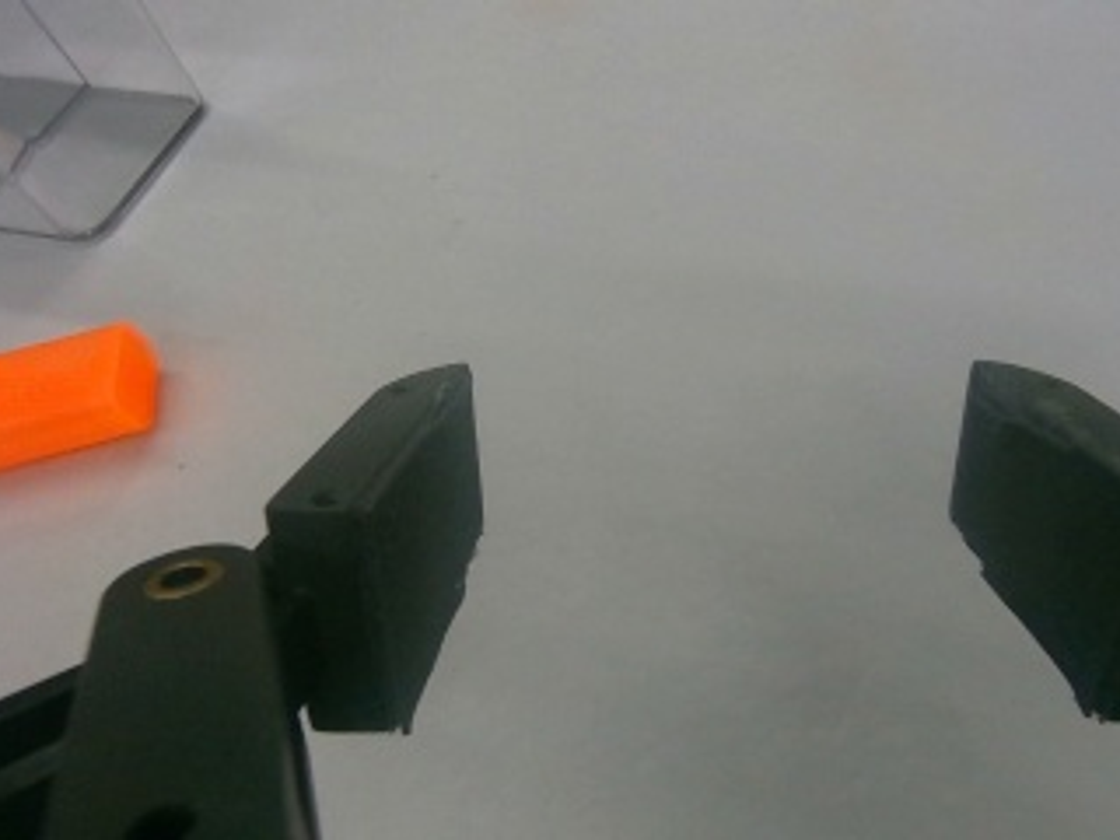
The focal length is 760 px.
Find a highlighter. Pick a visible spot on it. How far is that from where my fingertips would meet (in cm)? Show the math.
Where the fingertips would meet: at (724, 463), depth ≈ 11.2 cm
Highlighter: at (33, 400), depth ≈ 14.9 cm
Ahead = object depth - fingertip depth = 14.9 - 11.2 = 3.7 cm
Right of the fingertips ≈ -13.3 cm
Down from the fingertips ≈ -1.0 cm
Straight-line distance = √(ahead² + right² + down²) = √(3.7² + (-13.3)² + (-1.0)²) = 13.8 cm
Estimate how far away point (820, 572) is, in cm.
13.7
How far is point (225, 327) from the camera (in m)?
0.176
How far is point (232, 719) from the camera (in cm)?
5.1
